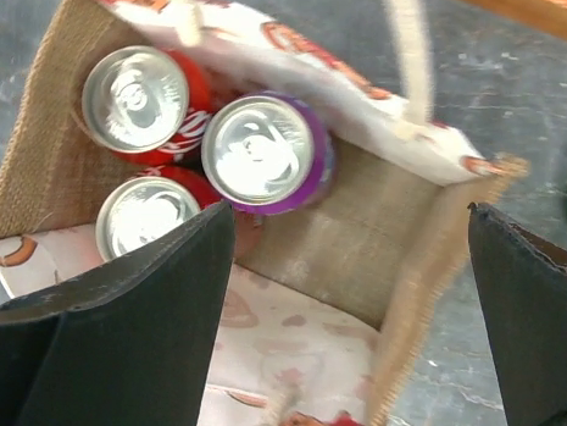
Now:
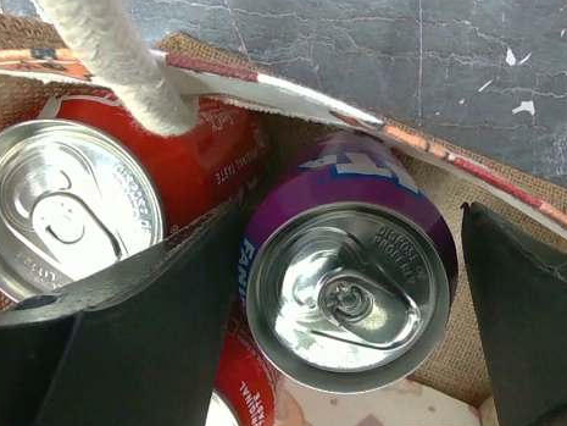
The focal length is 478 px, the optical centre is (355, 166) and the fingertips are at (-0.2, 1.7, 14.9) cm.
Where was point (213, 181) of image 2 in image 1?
[214, 97]
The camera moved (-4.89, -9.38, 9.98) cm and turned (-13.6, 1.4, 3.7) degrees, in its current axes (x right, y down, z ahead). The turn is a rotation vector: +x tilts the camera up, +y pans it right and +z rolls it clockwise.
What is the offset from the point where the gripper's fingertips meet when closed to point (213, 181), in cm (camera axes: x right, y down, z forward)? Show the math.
Same point in image 1: (214, 97)
Lens distortion: small
With the camera's turn undone = (214, 97) rotated by (13.6, -1.4, -3.7) degrees = (183, -16)
Parallax in y = -16 − 181 = -197 px
Pixels from centre = -16 − 166 = -182 px
Depth = (focal length × move down − pixels from centre × move ahead) / parallax = (478 × (-9.38) − (-182) × 9.98) / (-197) = (-4483.64 − (-1816.36)) / (-197) = -2667.28 / (-197) = 13.5 cm
Right of the camera = (x − centre x) × depth / focal length = (213 − 355) × 13.5 / 478 = -4.0 cm
Down from the camera = (y − centre y) × depth / focal length = (181 − 166) × 13.5 / 478 = 0.4 cm
From the fingertips = (right, down, depth) − fingertips = (-4.0, 0.4, 13.5) − (-0.2, 1.7, 14.9) = (-3.8, -1.3, -1.4) cm
If I closed now, would that point be between the fingertips? no
